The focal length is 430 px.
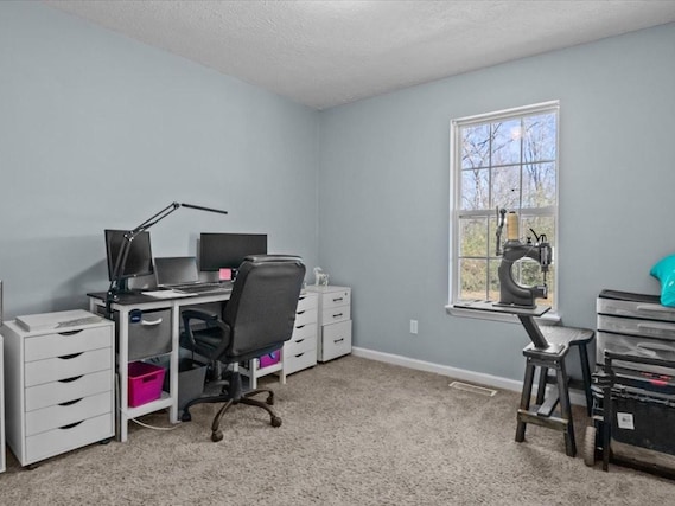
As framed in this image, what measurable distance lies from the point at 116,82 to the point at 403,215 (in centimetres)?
246

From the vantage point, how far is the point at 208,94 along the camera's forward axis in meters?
3.54

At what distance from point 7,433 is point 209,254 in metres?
1.64

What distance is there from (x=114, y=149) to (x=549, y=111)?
10.3 feet

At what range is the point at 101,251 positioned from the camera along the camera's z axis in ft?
9.70

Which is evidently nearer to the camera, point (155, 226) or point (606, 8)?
point (606, 8)

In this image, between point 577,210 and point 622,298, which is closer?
point 622,298

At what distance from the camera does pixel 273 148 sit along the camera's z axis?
4.08m

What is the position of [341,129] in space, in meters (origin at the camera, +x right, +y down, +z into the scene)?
(0.04, -1.26, 4.37)

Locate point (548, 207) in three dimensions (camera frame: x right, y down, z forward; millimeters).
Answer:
(1590, -339, 3166)

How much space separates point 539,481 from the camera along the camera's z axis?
2.04 meters

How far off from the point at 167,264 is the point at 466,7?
2.64 metres

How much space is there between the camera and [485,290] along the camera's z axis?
3.51 m

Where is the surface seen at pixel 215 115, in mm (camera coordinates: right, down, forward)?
(-1012, -1144, 3597)

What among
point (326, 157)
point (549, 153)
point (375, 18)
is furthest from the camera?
point (326, 157)

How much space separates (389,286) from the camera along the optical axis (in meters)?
4.03

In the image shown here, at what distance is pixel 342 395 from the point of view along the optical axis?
126 inches

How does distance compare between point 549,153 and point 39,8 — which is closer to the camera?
point 39,8

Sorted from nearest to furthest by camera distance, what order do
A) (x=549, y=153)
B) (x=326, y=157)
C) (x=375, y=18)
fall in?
(x=375, y=18), (x=549, y=153), (x=326, y=157)

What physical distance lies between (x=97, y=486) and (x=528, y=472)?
2.08 metres

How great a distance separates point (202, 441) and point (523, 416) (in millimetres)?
1848

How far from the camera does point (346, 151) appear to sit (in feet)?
14.2

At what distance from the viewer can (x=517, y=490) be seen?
198 cm
